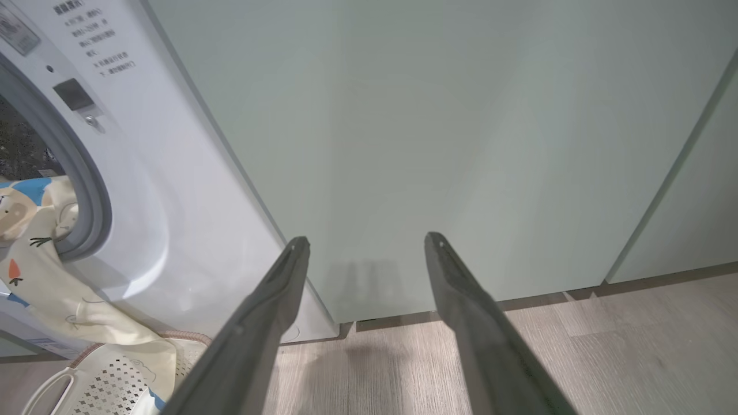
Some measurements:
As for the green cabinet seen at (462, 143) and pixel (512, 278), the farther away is pixel (512, 278).
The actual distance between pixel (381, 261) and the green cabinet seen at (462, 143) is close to 17.2 cm.
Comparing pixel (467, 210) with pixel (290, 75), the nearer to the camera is pixel (290, 75).
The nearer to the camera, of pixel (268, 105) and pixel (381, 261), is pixel (268, 105).
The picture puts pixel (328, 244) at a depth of 32.0 cm.
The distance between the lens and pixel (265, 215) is 29.0 cm.
